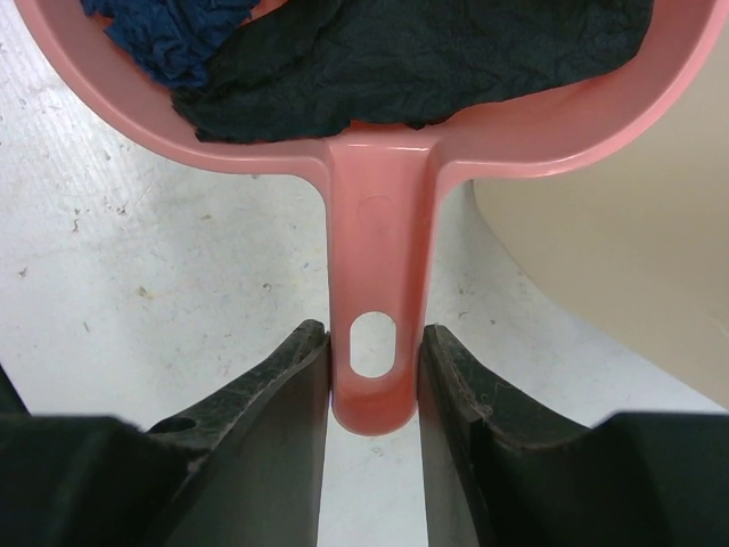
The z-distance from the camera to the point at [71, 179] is 12 in.
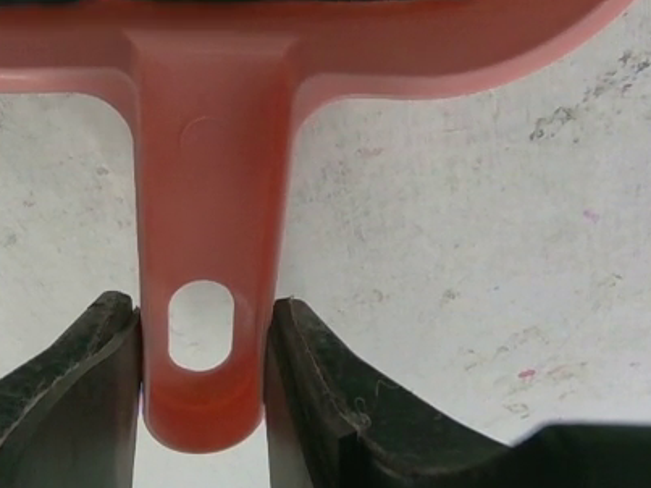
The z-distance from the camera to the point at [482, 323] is 9 in.
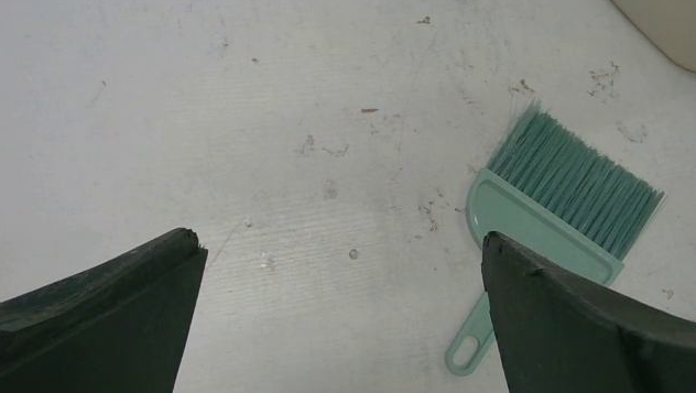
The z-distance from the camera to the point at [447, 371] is 13 in.
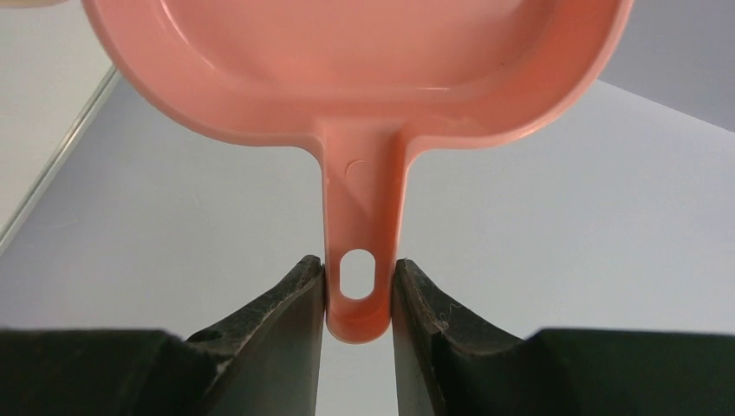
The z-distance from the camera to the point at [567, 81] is 4 in.
